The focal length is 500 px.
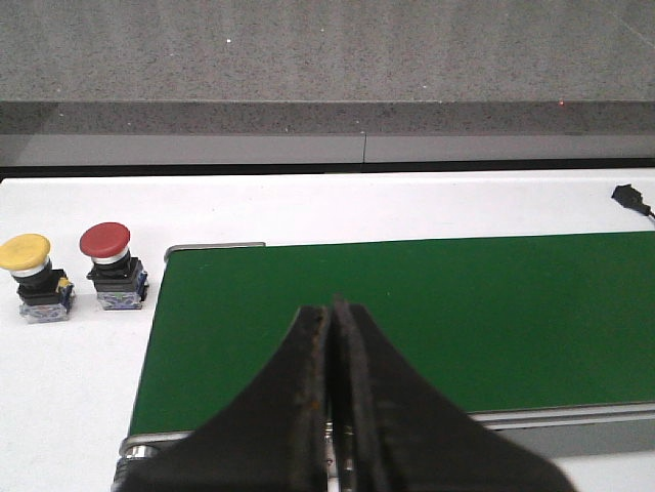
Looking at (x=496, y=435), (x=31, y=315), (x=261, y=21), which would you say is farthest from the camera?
(x=261, y=21)

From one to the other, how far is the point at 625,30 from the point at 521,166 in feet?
0.892

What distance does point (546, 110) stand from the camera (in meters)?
0.546

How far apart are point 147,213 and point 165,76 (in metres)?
0.155

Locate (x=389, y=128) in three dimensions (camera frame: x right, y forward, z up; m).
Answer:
(0.068, 0.557, 0.105)

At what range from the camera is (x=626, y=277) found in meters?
0.389

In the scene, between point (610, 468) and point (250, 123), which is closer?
point (610, 468)

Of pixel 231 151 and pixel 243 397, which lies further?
pixel 231 151

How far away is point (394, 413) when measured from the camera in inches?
2.74

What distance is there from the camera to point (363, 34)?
66.5 cm

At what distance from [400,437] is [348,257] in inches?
13.33

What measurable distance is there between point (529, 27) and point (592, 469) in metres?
0.567

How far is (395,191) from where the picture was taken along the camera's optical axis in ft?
1.890

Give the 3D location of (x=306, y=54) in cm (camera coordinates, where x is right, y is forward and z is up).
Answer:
(-2.7, 61.4, 20.5)

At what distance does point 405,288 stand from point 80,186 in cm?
40.0

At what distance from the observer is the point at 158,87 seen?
542mm

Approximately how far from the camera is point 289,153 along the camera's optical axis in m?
0.583

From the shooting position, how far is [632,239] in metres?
0.421

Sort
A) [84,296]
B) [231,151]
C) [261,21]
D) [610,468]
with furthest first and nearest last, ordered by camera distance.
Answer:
[261,21] > [231,151] > [84,296] > [610,468]

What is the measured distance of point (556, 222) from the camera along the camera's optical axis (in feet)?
1.772

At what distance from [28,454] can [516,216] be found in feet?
1.595

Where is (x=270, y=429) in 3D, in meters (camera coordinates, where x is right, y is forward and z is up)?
(-0.007, 0.064, -0.026)
